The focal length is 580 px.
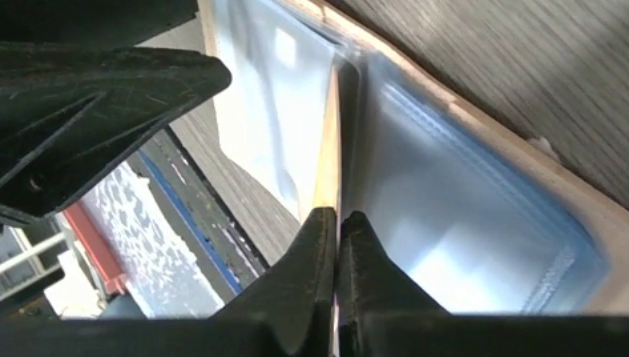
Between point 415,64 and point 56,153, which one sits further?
point 56,153

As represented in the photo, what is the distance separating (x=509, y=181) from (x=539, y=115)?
1.7cm

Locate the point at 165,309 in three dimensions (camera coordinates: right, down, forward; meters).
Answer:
(-0.159, 0.140, 0.635)

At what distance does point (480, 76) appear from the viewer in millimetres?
118

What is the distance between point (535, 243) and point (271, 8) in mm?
95

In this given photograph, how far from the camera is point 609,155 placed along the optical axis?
10.3cm

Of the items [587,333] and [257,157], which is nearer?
[587,333]

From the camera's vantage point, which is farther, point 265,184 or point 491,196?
point 265,184

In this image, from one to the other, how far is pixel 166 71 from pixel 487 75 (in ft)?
0.31

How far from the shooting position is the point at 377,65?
139 mm

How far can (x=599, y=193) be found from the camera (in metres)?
0.11

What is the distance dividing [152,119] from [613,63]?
13.8 centimetres

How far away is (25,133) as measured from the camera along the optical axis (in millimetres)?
173

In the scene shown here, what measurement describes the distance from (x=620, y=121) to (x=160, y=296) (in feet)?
1.86

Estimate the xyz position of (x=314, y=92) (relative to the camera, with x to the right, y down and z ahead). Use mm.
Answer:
(0, -25, 167)

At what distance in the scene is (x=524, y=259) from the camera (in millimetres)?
130

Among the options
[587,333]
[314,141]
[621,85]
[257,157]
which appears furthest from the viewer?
[257,157]

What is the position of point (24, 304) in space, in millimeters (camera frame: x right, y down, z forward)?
(-1707, 739, 3528)

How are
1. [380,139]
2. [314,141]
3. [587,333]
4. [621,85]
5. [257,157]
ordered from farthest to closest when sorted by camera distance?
1. [257,157]
2. [314,141]
3. [380,139]
4. [621,85]
5. [587,333]

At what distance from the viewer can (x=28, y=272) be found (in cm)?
367.5

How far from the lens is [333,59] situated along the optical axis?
15.1 centimetres

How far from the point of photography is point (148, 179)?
0.39 metres

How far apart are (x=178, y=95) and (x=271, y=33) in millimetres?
35
